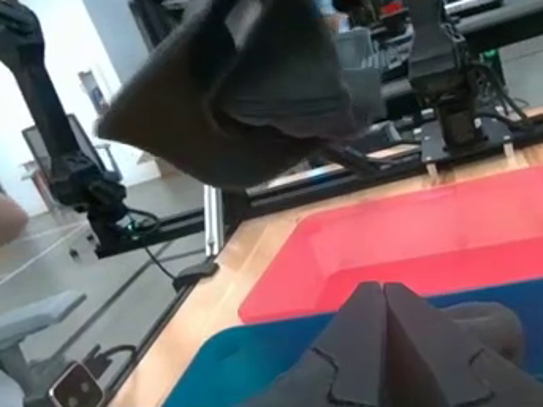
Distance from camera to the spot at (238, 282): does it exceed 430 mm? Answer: yes
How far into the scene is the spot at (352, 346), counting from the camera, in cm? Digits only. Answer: 7.3
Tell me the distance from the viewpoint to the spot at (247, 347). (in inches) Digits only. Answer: 14.8
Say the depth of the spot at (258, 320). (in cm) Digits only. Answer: 41.0
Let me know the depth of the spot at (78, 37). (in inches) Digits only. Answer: 175.6
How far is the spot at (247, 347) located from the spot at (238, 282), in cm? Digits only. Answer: 24.8
